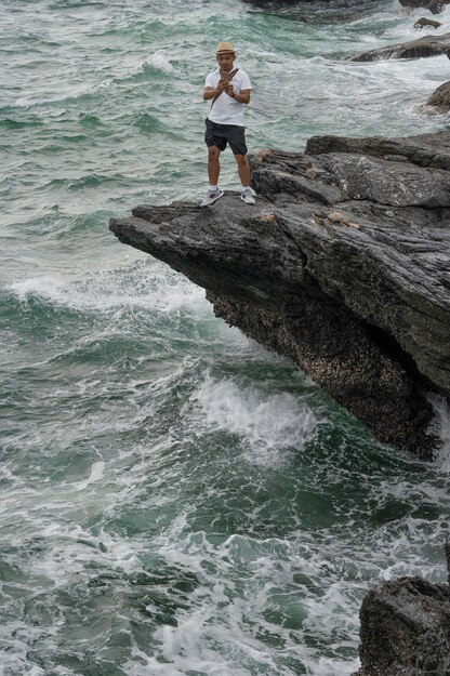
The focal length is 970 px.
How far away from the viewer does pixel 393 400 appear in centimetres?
1283

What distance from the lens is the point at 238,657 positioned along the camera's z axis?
9.65 metres

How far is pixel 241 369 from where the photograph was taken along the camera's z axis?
15383 millimetres

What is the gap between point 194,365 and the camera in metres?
15.9

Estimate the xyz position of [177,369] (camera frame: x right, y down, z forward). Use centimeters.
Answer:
(-77, 52, 1598)

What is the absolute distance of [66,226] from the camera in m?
22.2

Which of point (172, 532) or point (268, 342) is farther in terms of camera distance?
point (268, 342)

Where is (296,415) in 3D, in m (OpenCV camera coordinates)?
(1.04, 1.13, 14.06)

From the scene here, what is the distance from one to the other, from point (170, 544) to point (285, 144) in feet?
53.9

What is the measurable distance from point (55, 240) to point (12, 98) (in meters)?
11.7

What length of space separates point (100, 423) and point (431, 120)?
15904mm

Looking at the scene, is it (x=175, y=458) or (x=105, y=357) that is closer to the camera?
(x=175, y=458)

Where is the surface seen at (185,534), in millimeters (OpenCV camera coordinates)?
(-474, 2365, 11681)

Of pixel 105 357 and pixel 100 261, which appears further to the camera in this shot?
pixel 100 261

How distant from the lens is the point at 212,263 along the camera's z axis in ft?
42.5

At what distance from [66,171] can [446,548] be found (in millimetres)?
19004

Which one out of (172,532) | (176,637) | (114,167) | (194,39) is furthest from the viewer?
(194,39)

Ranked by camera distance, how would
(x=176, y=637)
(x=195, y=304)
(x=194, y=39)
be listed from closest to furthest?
1. (x=176, y=637)
2. (x=195, y=304)
3. (x=194, y=39)

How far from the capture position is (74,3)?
45050mm

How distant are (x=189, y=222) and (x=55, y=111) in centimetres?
1848

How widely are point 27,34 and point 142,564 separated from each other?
32.6m

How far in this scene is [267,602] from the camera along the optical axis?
413 inches

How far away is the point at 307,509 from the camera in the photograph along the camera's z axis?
482 inches
